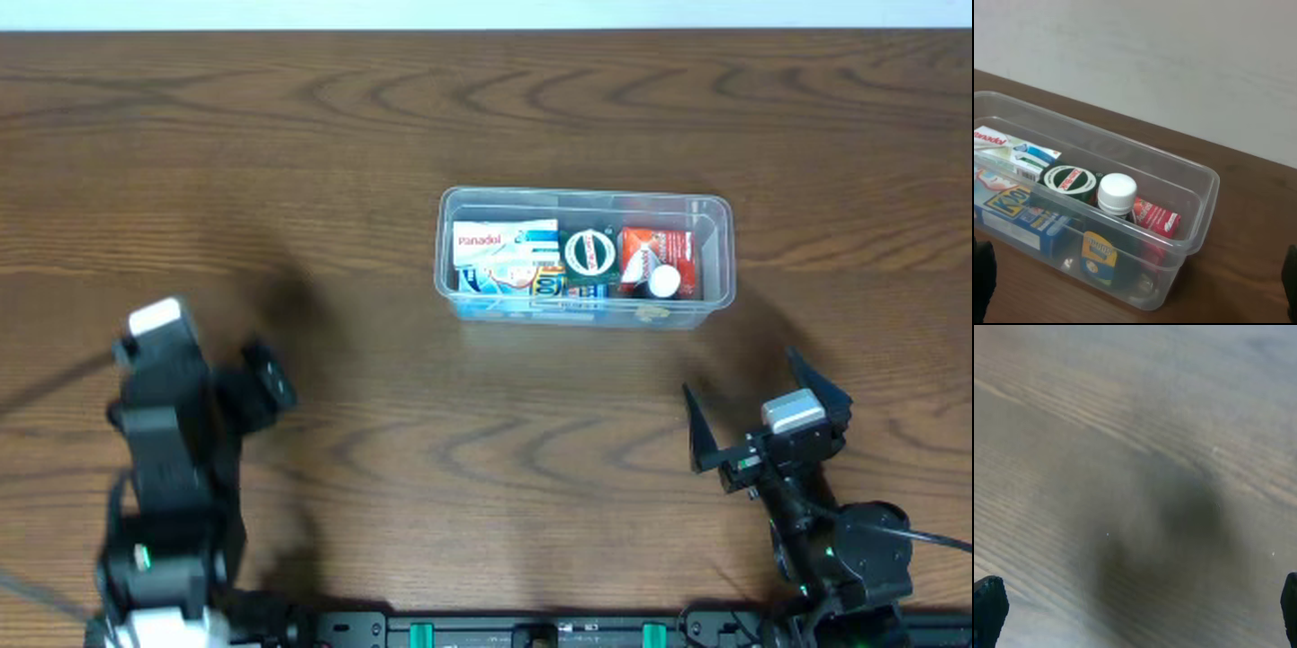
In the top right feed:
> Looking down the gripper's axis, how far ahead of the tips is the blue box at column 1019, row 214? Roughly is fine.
15cm
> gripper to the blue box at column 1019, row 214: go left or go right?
left
